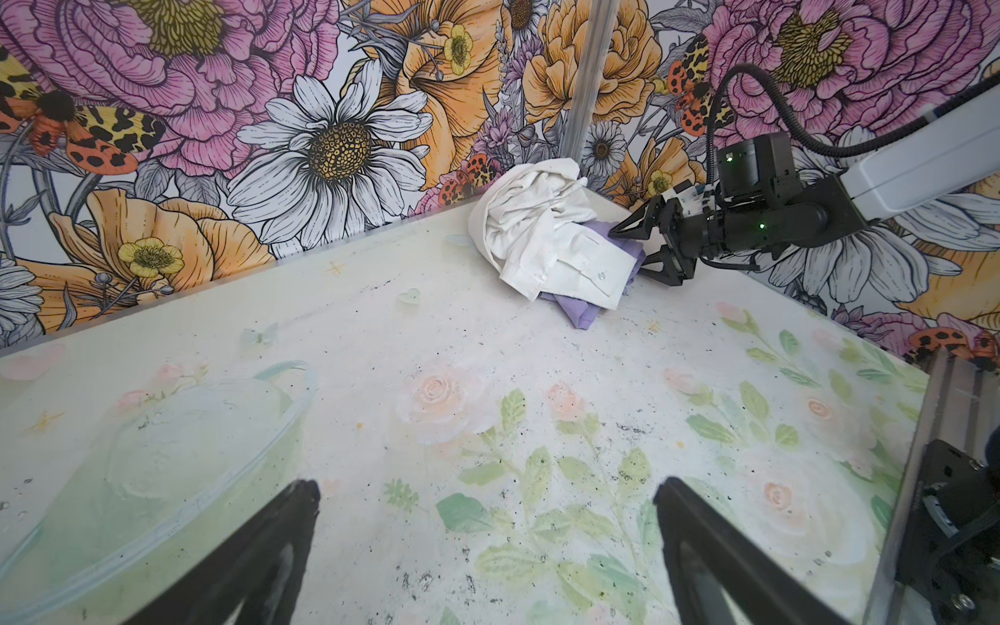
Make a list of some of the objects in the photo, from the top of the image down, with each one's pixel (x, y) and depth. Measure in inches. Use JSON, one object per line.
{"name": "white cloth", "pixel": [527, 225], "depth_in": 20.8}
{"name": "purple cloth", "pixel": [582, 313], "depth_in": 19.7}
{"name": "clear plastic container", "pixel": [159, 490], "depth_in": 12.4}

